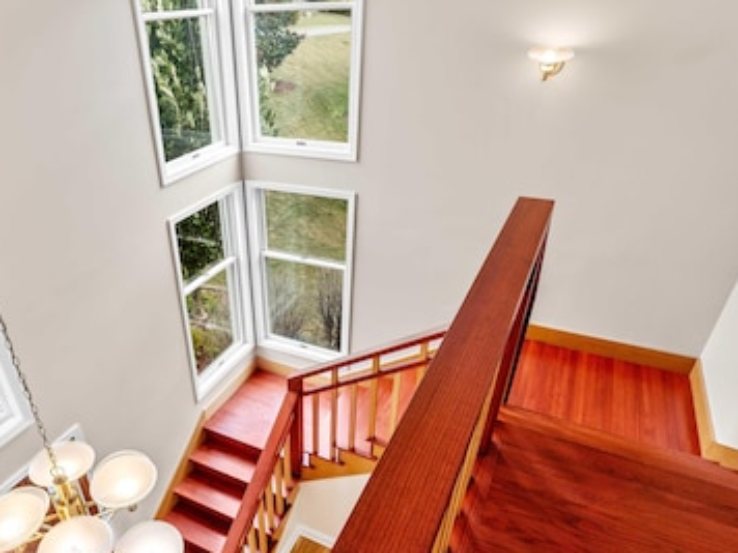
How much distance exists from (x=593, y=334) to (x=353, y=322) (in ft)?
6.24

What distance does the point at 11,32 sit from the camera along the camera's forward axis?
252cm

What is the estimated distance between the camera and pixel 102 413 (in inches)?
133

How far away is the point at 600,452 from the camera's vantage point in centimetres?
199

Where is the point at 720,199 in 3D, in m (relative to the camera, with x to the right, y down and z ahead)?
(2.04, -0.42, 3.72)

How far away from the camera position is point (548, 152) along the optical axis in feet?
12.8

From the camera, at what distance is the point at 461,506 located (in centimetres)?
155

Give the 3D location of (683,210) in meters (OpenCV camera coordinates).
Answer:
(1.89, -0.37, 3.82)

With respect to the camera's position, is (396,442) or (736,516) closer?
(396,442)

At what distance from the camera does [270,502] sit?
3412 millimetres

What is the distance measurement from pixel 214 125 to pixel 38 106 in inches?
74.3

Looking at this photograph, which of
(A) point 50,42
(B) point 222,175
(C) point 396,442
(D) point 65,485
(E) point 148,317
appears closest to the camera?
(C) point 396,442

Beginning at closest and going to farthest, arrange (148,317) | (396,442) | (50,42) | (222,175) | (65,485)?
(396,442)
(65,485)
(50,42)
(148,317)
(222,175)

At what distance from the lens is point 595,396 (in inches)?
155

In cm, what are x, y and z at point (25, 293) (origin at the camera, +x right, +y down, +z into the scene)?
(-189, 9, 269)

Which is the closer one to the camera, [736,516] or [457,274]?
[736,516]

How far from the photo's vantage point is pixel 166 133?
391 centimetres

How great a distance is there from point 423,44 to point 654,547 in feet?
10.7

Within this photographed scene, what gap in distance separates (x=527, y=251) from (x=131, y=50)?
9.28 feet

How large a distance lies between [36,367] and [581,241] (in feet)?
12.0

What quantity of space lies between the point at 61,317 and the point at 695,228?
13.0ft

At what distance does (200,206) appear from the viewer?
13.9 ft

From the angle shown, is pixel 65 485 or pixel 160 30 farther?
pixel 160 30
